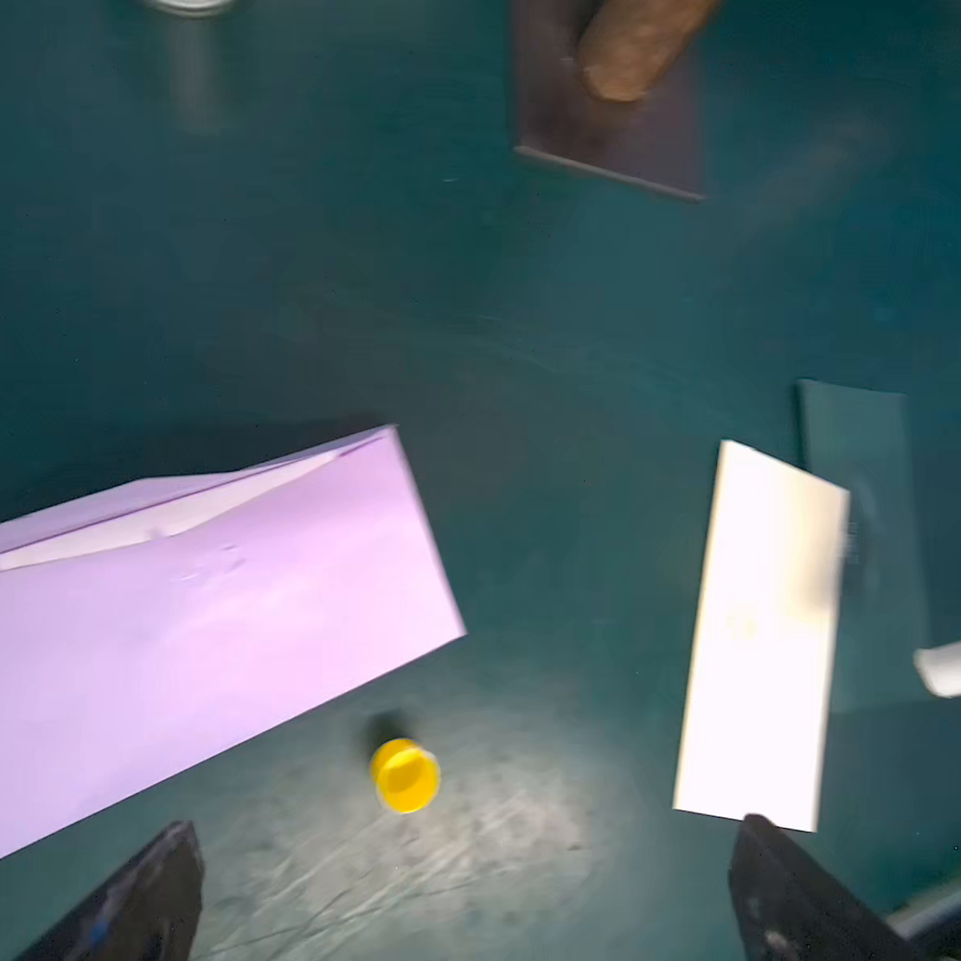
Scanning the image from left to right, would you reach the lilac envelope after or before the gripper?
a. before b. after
a. before

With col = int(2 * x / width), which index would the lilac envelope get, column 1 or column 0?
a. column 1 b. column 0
b. column 0

